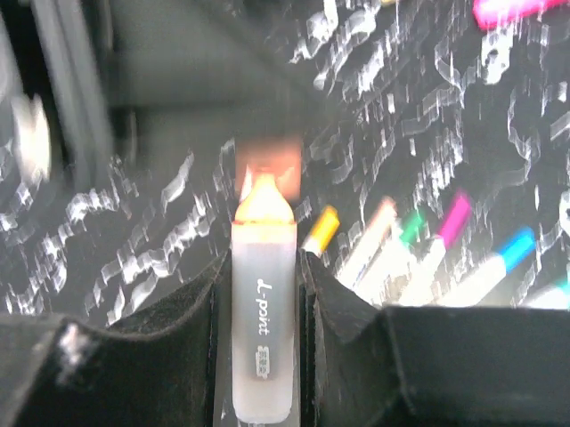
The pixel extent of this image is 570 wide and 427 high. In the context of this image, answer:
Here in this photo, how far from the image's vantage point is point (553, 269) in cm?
25.6

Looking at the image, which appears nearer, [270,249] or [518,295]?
[270,249]

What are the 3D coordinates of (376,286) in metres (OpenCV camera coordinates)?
(0.072, 0.056, 0.278)

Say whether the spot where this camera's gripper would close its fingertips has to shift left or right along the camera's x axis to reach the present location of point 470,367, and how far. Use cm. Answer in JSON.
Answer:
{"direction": "right", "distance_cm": 2.5}

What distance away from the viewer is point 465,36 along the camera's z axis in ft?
1.07

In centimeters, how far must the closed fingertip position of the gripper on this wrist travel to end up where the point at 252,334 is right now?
3.5

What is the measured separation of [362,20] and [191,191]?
24.9cm

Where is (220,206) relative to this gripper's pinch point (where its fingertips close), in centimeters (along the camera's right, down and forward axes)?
(-5.6, -2.7, 19.3)

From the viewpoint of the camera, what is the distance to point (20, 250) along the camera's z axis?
1.298ft

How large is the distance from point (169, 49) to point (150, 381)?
8.5cm

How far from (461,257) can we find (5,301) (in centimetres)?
46.3

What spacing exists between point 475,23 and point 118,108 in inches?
14.13

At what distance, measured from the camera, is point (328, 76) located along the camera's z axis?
352 mm

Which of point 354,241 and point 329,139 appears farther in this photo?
point 329,139

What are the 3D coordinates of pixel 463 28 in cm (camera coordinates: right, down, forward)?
(16.8, -17.8, 32.8)

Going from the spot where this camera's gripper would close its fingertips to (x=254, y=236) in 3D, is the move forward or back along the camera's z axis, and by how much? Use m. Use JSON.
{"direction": "back", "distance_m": 0.022}

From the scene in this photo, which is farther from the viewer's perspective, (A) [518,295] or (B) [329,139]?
(B) [329,139]

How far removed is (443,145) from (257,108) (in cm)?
24.7

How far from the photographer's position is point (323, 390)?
0.212 ft

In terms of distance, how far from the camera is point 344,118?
1.098 feet

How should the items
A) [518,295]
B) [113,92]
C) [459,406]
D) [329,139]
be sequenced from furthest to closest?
[329,139] > [518,295] > [113,92] > [459,406]

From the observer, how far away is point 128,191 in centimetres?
37.8

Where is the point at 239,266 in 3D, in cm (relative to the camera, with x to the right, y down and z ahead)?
(-1.7, 1.8, 12.7)

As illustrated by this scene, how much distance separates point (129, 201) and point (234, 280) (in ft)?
0.95

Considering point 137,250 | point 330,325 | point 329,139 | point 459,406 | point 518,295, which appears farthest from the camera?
point 137,250

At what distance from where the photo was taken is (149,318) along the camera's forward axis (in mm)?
76

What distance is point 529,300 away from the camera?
0.834ft
